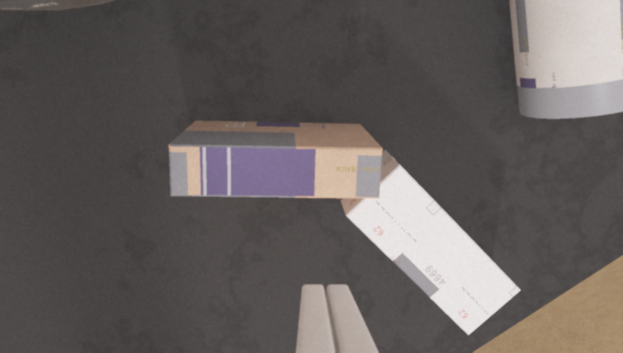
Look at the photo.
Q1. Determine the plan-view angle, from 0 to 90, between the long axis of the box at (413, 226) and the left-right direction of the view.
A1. 46°

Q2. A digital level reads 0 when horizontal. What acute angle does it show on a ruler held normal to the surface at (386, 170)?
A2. 0°

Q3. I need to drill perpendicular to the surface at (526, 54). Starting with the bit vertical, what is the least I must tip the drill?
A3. 78°

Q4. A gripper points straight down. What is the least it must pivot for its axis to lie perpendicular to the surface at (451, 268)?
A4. 0°

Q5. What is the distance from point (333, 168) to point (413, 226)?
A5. 6.8cm

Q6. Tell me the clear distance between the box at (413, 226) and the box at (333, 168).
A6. 0.5cm

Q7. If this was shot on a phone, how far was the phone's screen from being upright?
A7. 76°

